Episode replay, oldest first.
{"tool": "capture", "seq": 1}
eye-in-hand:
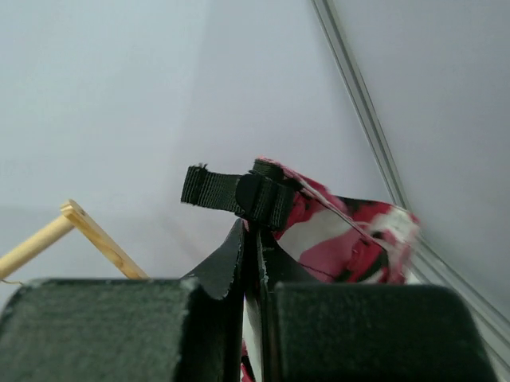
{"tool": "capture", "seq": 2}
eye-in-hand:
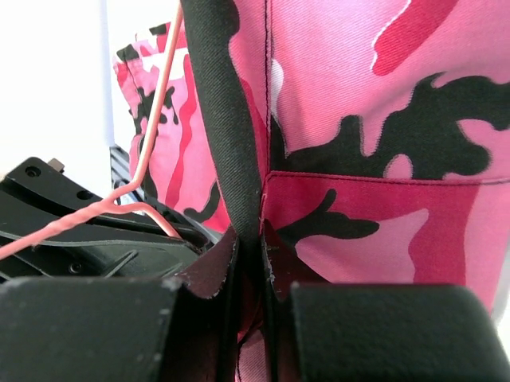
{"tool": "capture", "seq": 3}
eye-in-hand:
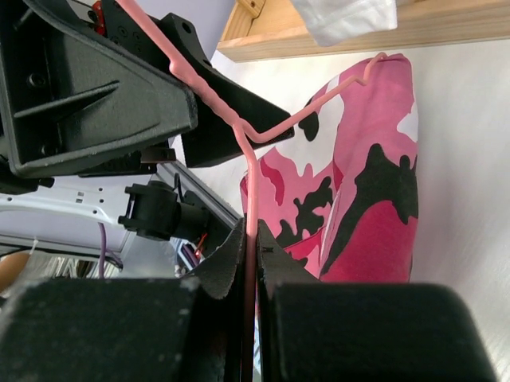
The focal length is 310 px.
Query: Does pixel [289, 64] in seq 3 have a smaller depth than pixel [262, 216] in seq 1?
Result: No.
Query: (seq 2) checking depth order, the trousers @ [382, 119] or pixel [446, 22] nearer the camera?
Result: pixel [446, 22]
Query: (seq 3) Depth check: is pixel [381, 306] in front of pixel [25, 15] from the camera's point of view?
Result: Yes.
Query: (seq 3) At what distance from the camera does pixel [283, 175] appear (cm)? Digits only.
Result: 43.9
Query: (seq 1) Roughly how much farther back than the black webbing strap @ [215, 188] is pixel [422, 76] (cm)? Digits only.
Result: 36.6
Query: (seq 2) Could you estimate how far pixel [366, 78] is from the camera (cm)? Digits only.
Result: 12.0
